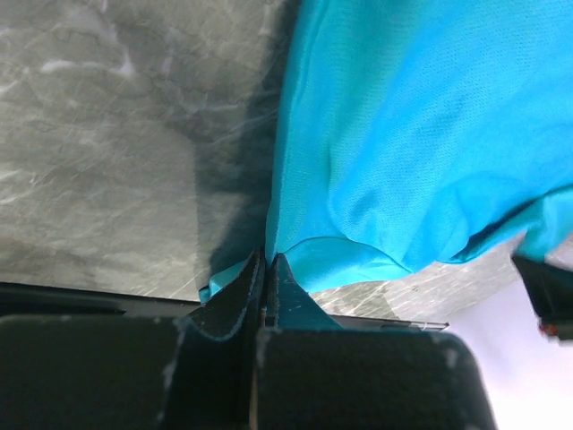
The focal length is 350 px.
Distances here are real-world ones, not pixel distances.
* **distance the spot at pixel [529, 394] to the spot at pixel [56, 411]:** 92 centimeters
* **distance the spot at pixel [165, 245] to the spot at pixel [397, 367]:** 17 centimeters
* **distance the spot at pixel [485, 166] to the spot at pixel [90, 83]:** 23 centimeters
